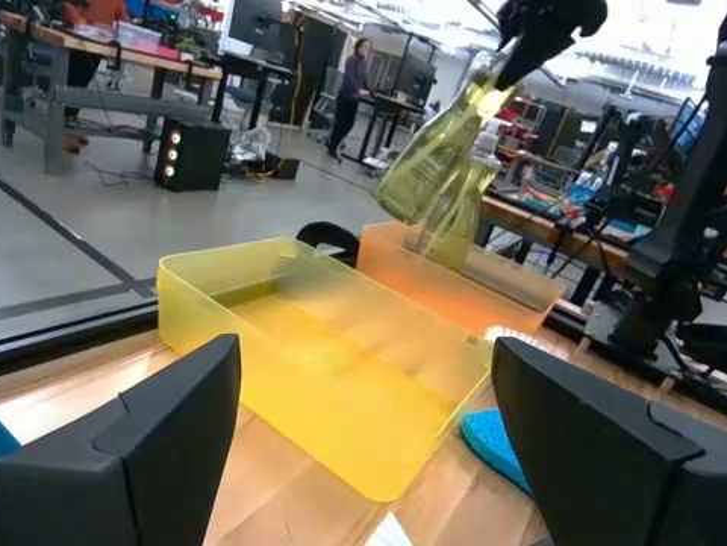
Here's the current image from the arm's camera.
(1) Compared with the point at (x=517, y=436), is the point at (x=74, y=47) closer to the camera? (Y/N)
Solution: N
(2) By how much does the camera's distance to the point at (x=408, y=76) exceed its distance to the point at (x=165, y=91) in feet? Just the number.
Solution: 3.8
(3) Which is further into the scene, the point at (x=492, y=229) or the point at (x=679, y=349)?
Solution: point at (x=492, y=229)
(4) Work out how far the point at (x=492, y=229) is from the point at (x=679, y=349). In feet, please. Just the number.
Solution: 4.0
(5) Estimate how far from the lens the point at (x=665, y=270) is. In feet, please. Just the number.
Solution: 2.1
(6) What's the distance between the point at (x=165, y=91) and the point at (x=74, y=47) in feet? Just the number.
Solution: 3.4
